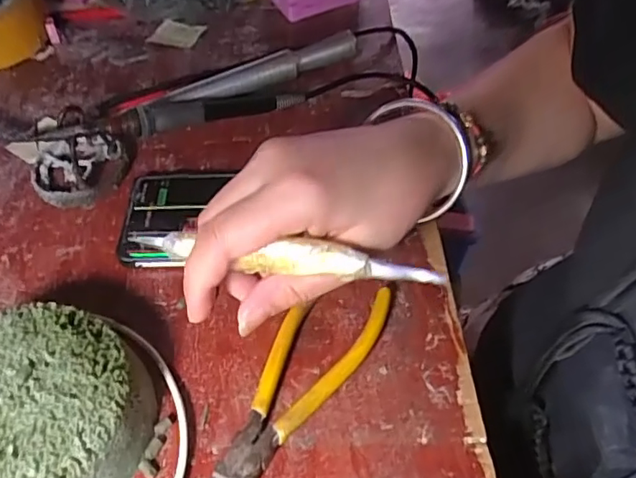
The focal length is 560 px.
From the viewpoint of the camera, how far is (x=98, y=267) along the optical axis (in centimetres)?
35.1

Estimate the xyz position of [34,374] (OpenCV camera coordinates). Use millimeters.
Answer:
(-133, 63, 252)

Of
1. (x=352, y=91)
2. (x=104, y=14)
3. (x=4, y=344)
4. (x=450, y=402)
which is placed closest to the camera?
(x=4, y=344)

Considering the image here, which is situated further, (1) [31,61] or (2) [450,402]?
(1) [31,61]

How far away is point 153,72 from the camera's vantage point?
49.9cm

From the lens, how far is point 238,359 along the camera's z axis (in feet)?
1.017

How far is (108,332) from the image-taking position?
0.912 ft

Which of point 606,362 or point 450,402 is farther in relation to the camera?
point 450,402

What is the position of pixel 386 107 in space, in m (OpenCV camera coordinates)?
(0.038, -0.073, 0.321)

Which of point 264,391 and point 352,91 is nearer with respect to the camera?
point 264,391

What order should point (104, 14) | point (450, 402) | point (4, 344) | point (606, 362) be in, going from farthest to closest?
1. point (104, 14)
2. point (450, 402)
3. point (4, 344)
4. point (606, 362)

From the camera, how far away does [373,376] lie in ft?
1.002

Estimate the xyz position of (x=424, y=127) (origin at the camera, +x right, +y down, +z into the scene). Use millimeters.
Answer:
(56, -59, 308)

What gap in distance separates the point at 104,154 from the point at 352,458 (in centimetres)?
28.2

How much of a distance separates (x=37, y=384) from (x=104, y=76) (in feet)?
1.079

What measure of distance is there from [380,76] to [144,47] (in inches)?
8.71

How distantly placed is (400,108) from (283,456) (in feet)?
0.647

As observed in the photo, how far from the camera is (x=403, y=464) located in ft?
0.900

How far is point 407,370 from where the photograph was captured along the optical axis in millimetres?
308

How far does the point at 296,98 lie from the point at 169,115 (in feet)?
0.349

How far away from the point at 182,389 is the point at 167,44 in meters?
0.355

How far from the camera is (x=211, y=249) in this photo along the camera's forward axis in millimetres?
248

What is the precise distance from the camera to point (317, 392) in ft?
0.944
